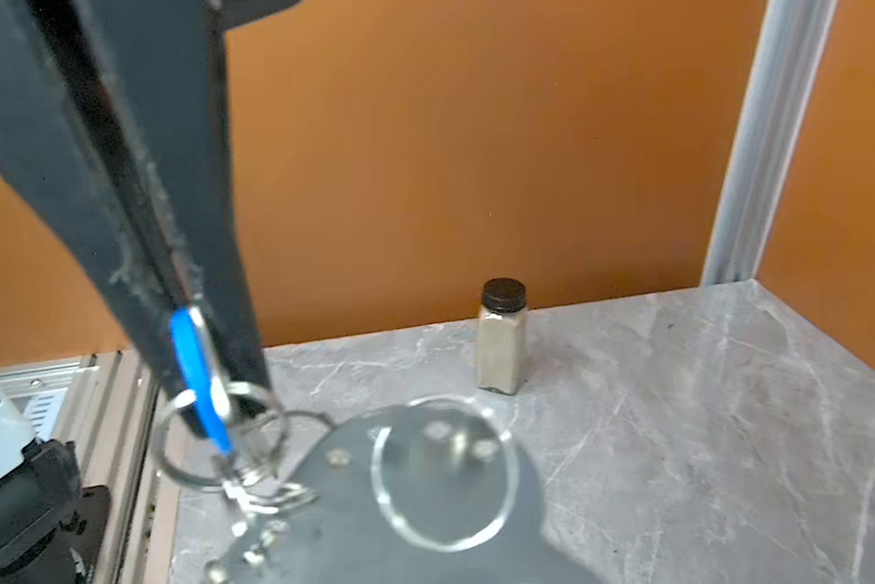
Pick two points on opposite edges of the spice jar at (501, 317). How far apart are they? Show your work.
Real size ~ 11.3 cm
Edge pixels: (498, 393), (504, 277)
Size in the image = sqrt((504 - 498)**2 + (393 - 277)**2) = 116 px
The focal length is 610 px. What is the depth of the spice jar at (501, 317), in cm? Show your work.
Depth = focal length * real size / size in the image = 610 * 11.3 / 116 = 59.4 cm
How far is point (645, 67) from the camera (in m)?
0.663
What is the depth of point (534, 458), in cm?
56.0
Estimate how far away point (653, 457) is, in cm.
55.1
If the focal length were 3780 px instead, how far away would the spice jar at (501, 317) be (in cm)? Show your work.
Depth = focal length * real size / size in the image = 3780 * 11.3 / 116 = 368.2 cm
